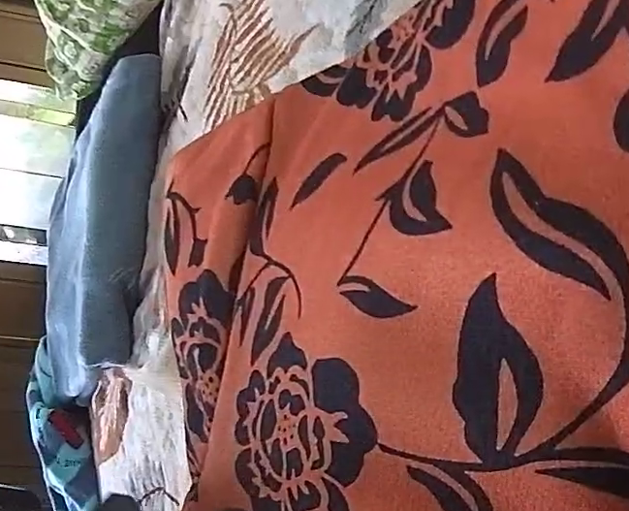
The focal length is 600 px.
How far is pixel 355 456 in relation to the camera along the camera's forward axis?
0.155m

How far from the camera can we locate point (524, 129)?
0.126 m

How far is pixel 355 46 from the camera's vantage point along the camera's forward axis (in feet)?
0.997

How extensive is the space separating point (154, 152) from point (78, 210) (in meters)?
0.104

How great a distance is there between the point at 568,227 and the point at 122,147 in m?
0.536

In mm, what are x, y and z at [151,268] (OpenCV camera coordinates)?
(-150, 8, 535)

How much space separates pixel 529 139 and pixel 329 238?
7.1 cm

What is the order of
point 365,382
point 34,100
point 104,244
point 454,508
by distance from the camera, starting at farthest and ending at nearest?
1. point 34,100
2. point 104,244
3. point 365,382
4. point 454,508

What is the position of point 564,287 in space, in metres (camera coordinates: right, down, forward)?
(0.049, 0.006, 0.111)

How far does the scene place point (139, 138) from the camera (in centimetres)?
58.2

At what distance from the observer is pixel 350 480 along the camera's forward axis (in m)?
0.154

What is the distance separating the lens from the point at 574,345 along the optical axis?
0.109m

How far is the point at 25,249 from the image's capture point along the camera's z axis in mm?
1083

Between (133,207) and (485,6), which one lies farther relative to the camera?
(133,207)

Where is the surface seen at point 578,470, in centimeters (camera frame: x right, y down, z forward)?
(5.0, 4.2, 10.2)

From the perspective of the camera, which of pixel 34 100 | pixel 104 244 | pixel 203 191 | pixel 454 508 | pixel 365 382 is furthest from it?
pixel 34 100

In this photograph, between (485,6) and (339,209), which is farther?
(339,209)

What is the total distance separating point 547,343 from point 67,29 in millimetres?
672

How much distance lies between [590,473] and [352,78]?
0.147 m

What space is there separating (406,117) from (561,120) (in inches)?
2.18

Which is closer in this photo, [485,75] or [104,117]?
[485,75]

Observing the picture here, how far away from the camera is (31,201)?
1.103 metres

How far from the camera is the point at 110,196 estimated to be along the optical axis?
1.836 feet
